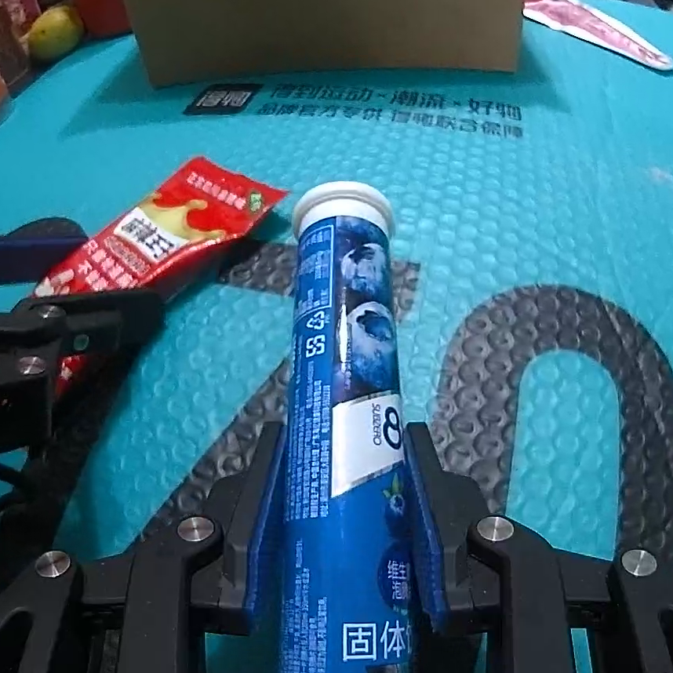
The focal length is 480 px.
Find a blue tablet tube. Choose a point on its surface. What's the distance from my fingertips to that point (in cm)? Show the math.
Where the fingertips would meet: pixel (349, 440), depth ≈ 12.9 cm
Blue tablet tube: pixel (347, 368), depth ≈ 10.9 cm
Forward = object depth − fingertip depth = 10.9 − 12.9 = -2.0 cm
Right of the fingertips ≈ -0.1 cm
Down from the fingertips ≈ -2.3 cm
Distance = √(forward² + right² + down²) = √((-2.0)² + (-0.1)² + (-2.3)²) = 3.0 cm
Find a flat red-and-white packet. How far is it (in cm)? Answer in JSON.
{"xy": [599, 28], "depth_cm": 27.9}
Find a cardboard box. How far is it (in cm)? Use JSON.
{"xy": [332, 16], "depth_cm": 22.5}
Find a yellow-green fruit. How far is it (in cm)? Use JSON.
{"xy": [53, 32], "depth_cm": 32.6}
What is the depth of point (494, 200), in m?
0.181
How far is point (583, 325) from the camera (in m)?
0.145
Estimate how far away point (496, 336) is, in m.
0.145
